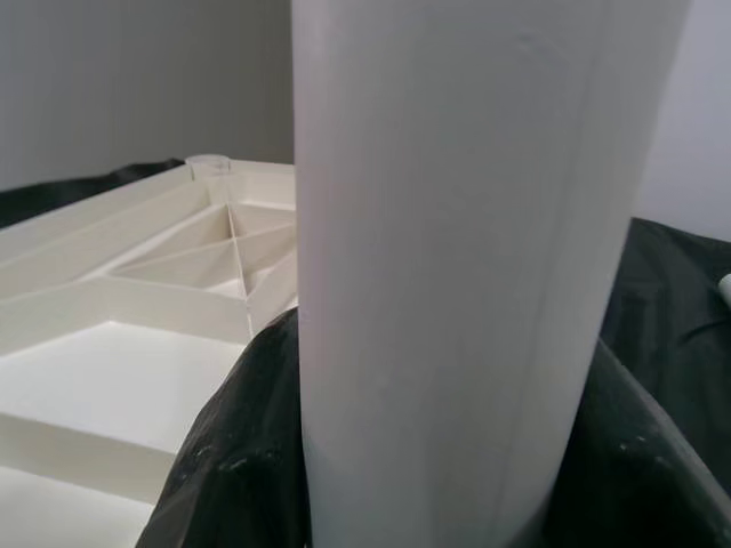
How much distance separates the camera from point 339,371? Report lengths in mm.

54 mm

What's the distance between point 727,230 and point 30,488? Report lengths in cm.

59 cm

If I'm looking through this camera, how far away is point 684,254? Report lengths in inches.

19 in

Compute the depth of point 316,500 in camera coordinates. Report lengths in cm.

6 cm

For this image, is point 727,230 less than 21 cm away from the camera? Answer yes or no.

No

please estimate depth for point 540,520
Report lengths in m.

0.06 m

